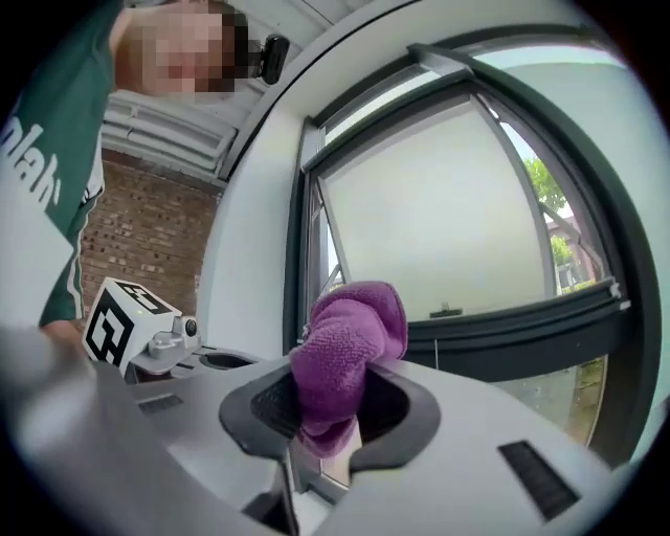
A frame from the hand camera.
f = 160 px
The camera is separated from the surface at (391, 176) by 57cm.
Depth comparison of the surface at (447, 269) and the surface at (391, 168): the farther is the surface at (391, 168).
In this photo, of the surface at (311, 128) and the surface at (383, 315), the one closer to the camera is the surface at (383, 315).
The distance from the camera to the surface at (353, 330) is 8cm.
The surface at (442, 213) sits 46cm from the camera.
From the surface at (391, 176) to the surface at (447, 269) it is 42cm.
